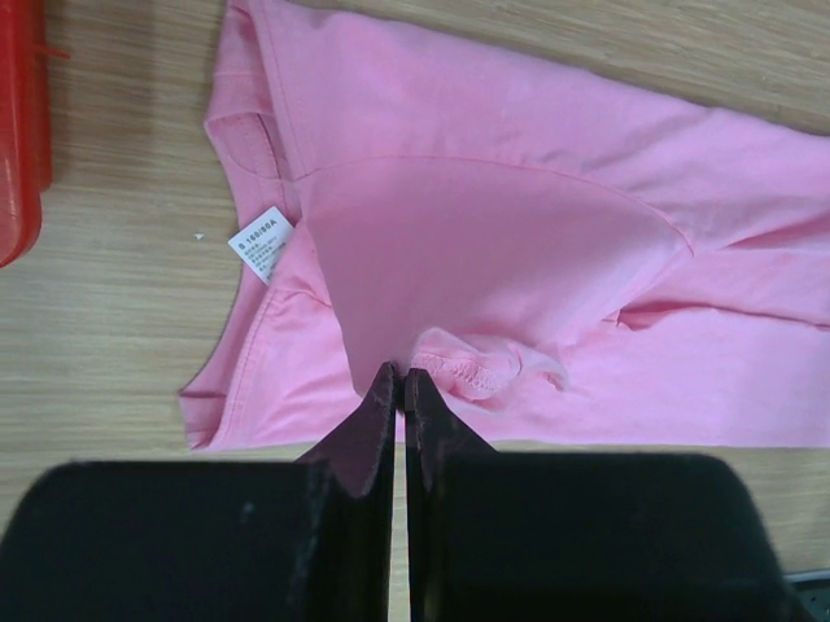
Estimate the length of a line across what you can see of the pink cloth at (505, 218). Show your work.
Actual size ≈ 23.9 cm
Edge pixels: (505, 51), (505, 438)
Size in the image = 438 - 51 = 387 px
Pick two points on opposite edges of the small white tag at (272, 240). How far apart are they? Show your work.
Actual size ≈ 3.0 cm
Edge pixels: (247, 262), (290, 225)
Size in the image = √((290 - 247)² + (262 - 225)²) = 57 px
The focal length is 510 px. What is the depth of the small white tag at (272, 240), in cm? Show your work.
Depth = focal length × actual size / size in the image = 510 × 3.0 / 57 = 26.8 cm
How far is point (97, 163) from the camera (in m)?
0.232
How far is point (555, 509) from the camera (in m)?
0.032
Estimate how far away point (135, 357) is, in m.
0.268
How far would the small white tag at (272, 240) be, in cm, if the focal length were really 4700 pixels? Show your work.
Depth = focal length × actual size / size in the image = 4700 × 3.0 / 57 = 247.4 cm
